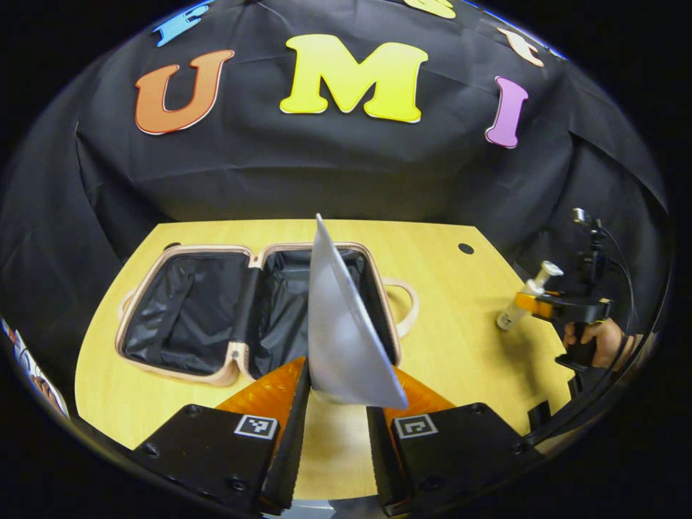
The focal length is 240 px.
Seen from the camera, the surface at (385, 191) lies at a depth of 0.612 metres.
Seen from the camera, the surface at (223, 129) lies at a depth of 0.429 metres.
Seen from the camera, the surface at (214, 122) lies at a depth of 0.410 metres.
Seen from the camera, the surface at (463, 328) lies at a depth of 0.399 metres.
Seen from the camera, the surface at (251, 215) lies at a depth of 0.622 metres.
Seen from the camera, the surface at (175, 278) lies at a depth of 0.374 metres.
